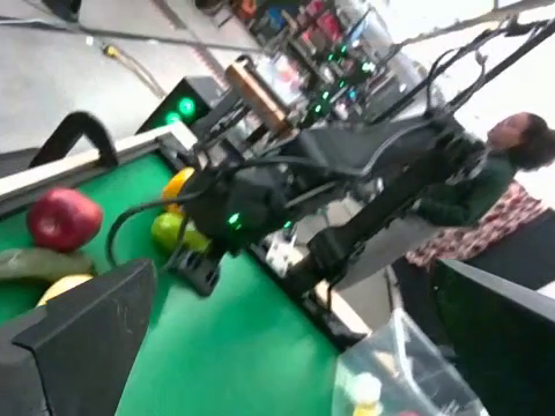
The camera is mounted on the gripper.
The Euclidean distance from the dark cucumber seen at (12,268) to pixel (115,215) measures 18cm.
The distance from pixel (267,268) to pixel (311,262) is 8cm.
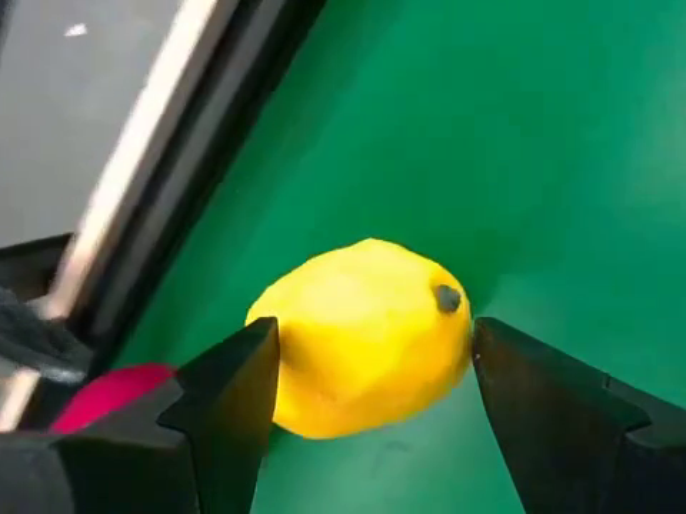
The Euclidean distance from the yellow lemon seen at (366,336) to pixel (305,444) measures 9cm.
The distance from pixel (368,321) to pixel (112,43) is 149cm.
